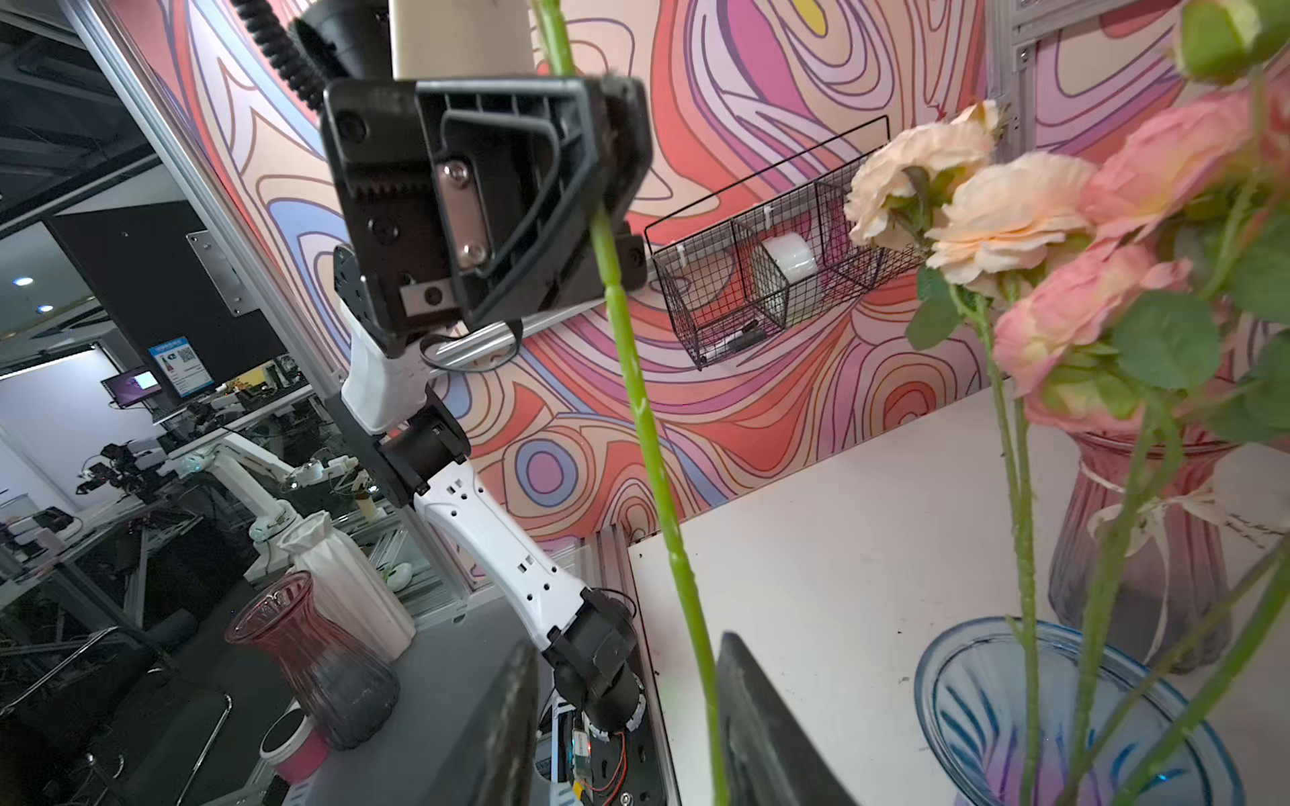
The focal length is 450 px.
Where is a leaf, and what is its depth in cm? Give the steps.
Pixel: (938, 317)
Edge pixels: (907, 338), (954, 307)
Apparent size = √((954 - 907)² + (338 - 307)²) = 56 px
True size ≈ 3.2 cm
Distance = focal length · true size / apparent size = 450 · 3.2 / 56 = 25.7 cm
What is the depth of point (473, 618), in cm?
72.8
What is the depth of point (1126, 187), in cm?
17.9
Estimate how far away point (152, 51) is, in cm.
51.1
